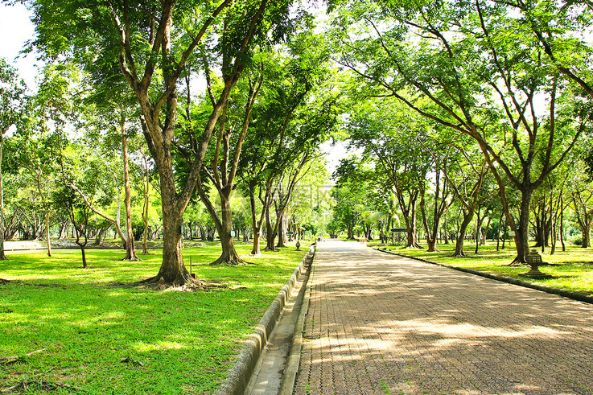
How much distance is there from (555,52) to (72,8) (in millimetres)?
12895

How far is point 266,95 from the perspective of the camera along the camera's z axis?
53.8ft

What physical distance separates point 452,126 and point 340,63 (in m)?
5.06

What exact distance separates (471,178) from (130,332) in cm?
2938

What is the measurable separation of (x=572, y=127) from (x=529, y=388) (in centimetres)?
1858

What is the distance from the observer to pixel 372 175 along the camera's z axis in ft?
106

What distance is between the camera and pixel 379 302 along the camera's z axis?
877cm

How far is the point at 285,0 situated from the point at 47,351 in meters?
8.45

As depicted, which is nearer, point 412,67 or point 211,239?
point 412,67

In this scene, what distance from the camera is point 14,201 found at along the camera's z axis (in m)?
36.5

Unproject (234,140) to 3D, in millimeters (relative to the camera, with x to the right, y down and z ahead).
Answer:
(-3025, -2773, 20289)

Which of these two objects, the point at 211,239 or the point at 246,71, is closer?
the point at 246,71

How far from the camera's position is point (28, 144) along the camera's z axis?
20.6 m

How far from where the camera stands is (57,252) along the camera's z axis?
31.6 metres

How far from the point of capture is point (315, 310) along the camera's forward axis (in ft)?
26.6

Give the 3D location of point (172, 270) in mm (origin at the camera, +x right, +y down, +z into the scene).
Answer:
(-3030, 1787, 10071)

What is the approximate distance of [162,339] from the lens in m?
5.09

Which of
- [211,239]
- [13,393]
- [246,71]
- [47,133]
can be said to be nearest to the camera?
[13,393]

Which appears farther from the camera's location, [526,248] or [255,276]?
[526,248]

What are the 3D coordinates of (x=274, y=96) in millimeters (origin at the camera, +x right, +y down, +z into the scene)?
(-873, -3968, 16596)

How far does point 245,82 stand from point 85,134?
11.7 meters

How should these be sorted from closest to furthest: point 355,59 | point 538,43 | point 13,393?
point 13,393 → point 538,43 → point 355,59

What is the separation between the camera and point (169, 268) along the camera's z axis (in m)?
10.1
